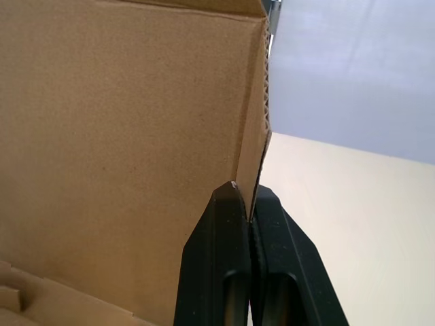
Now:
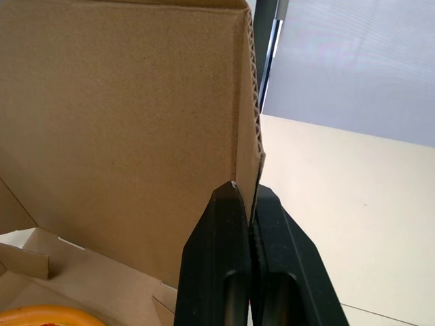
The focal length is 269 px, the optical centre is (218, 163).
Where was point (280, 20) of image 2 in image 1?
[272, 33]
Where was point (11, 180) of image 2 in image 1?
out of view
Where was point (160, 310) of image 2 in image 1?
out of view
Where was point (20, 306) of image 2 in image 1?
out of view
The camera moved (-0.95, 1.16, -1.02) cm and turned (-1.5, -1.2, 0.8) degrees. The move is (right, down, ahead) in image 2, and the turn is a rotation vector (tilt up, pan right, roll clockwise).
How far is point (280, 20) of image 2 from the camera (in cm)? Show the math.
Match in image 1: (272, 33)
Lens distortion: small
With the camera's turn undone = (272, 33) rotated by (1.5, 1.2, -0.8) degrees = (277, 23)
Shift in x = 277 - 280 = -3 px, too small to triangulate
Estimated depth ≈ 60.7 cm
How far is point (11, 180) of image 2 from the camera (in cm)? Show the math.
Match in image 1: out of view, so can't triangulate
Estimated depth ≈ 22.3 cm
